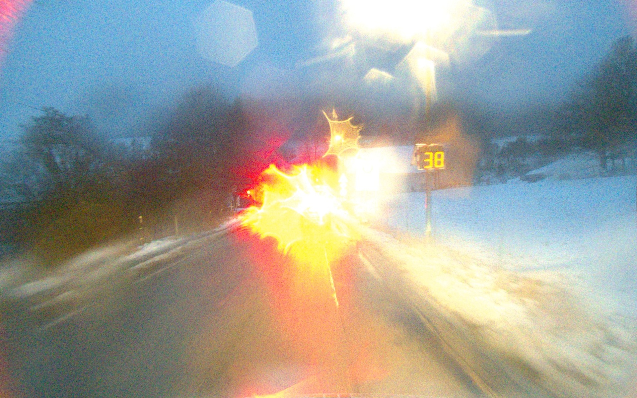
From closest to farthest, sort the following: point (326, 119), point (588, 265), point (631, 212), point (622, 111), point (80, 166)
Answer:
point (588, 265) < point (80, 166) < point (631, 212) < point (326, 119) < point (622, 111)

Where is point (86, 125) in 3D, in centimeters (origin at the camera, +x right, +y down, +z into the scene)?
(-710, -199, 1604)

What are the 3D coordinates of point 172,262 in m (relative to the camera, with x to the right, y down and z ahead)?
(-4.22, 1.78, 14.91)

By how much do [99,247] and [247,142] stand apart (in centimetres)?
3185

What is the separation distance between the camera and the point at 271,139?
78313mm

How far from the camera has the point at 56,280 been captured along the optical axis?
12881 mm

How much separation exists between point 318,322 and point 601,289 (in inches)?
245

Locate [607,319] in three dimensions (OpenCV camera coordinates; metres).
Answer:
(3.58, 1.49, 6.77)

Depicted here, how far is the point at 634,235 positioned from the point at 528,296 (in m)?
11.4

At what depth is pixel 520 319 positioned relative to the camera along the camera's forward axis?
6.86 metres

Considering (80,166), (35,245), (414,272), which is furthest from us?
(80,166)

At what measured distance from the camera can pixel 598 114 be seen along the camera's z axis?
229 feet

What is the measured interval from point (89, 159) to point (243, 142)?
1299 inches

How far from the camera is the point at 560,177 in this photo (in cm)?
7508

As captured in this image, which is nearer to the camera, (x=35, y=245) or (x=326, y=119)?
(x=35, y=245)

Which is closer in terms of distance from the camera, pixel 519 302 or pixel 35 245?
pixel 519 302

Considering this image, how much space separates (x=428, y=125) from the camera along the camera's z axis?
12406 millimetres

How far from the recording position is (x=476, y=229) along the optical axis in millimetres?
24247

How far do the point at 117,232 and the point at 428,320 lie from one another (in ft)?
46.9

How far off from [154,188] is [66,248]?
38.7 ft

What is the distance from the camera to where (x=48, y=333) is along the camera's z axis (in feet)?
22.9

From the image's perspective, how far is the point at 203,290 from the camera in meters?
9.25

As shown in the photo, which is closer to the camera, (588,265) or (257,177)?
(588,265)
